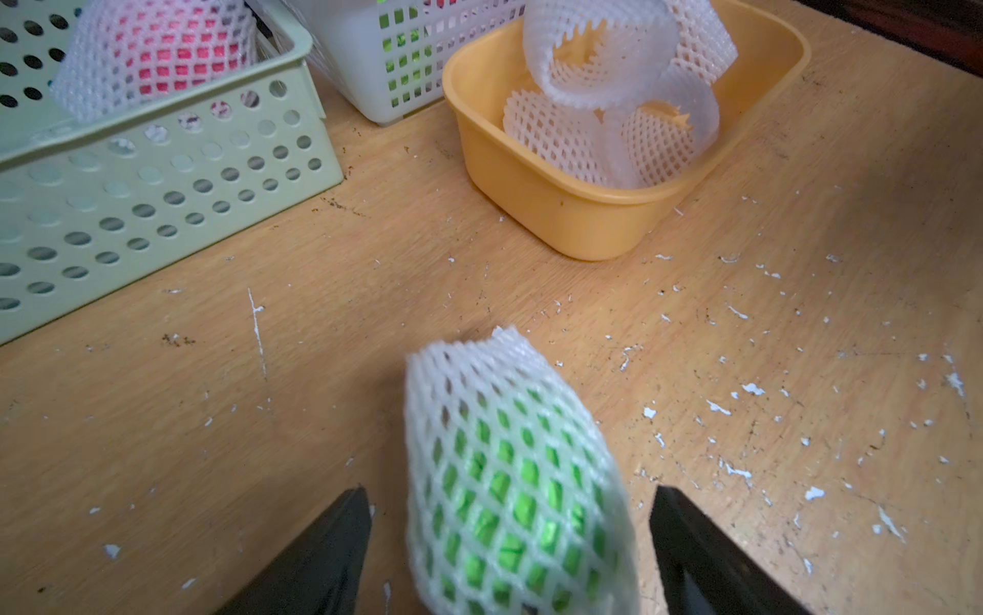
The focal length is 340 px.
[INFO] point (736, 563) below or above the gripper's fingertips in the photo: below
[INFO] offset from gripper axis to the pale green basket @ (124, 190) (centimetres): left 19.0, up 6.1
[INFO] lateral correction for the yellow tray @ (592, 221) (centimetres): right 4.7
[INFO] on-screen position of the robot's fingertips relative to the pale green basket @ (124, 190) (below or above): below
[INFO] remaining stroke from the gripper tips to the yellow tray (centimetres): 12.2
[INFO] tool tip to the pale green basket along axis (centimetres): 11.7
